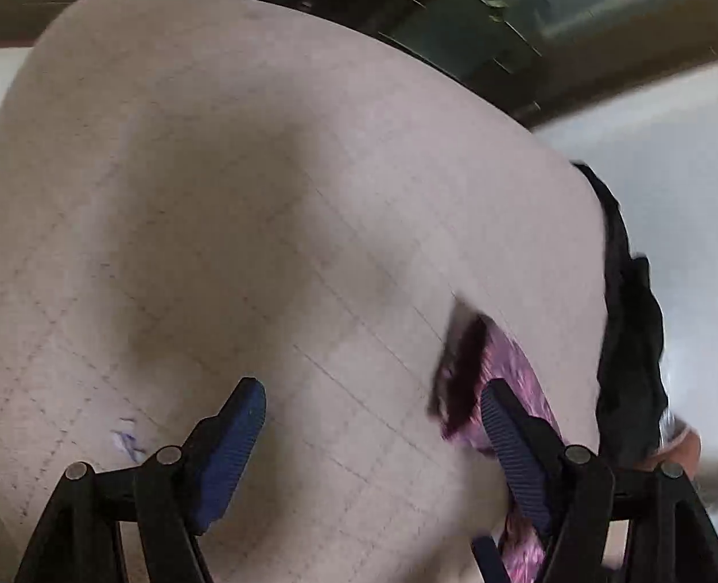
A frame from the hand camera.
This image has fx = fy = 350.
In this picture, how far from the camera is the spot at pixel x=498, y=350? About 21.2 cm.
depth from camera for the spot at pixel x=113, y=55 About 11.2 cm.
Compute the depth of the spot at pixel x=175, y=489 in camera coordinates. About 6.1 cm.
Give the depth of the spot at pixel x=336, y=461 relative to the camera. About 15.7 cm.
